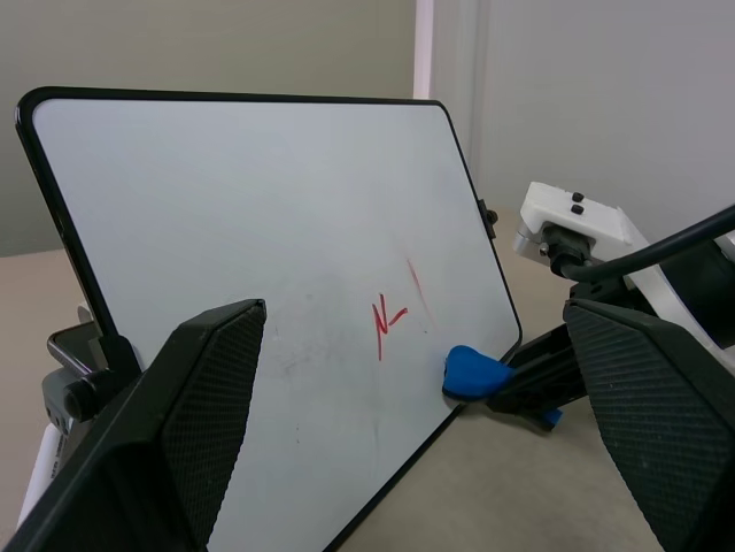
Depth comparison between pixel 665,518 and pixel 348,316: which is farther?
Pixel 348,316 is deeper.
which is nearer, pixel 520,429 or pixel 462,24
The closer one is pixel 520,429.
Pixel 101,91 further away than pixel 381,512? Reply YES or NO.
NO.
